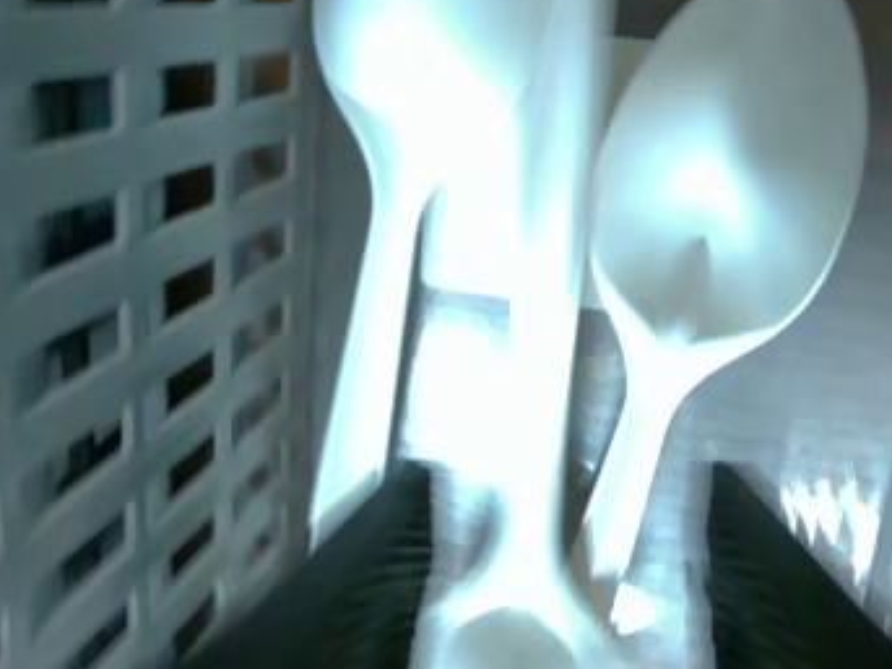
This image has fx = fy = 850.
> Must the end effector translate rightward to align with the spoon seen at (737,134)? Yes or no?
Yes
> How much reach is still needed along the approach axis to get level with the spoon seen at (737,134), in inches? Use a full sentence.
In the pointing direction, the distance still to close between the jaws and the spoon seen at (737,134) is 2 in.
